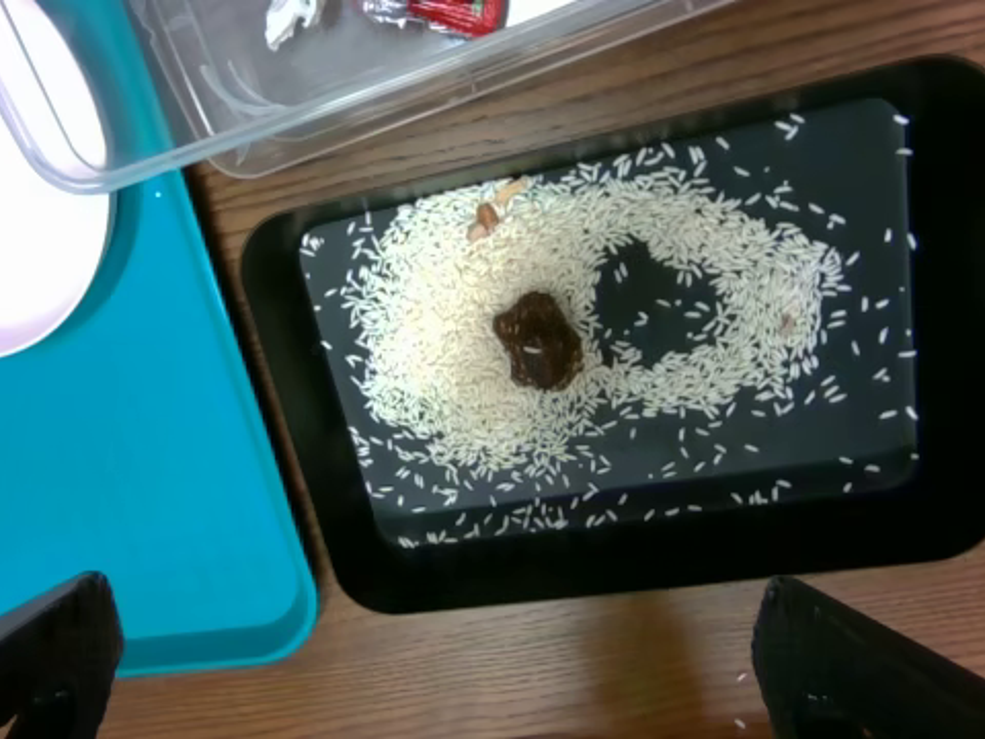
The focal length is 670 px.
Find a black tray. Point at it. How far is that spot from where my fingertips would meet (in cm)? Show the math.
Where the fingertips would meet: pixel (431, 611), depth: about 9.5 cm
Black tray: pixel (924, 512), depth: about 28.2 cm
Forward = object depth - fingertip depth = 28.2 - 9.5 = 18.7 cm
Right of the fingertips: about 21.1 cm
Down from the fingertips: about 2.8 cm
Distance = sqrt(forward^2 + right^2 + down^2) = sqrt(18.7^2 + 21.1^2 + 2.8^2) = 28.3 cm
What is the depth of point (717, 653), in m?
0.328
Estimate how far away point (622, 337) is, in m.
0.286
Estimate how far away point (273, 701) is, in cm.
38.6
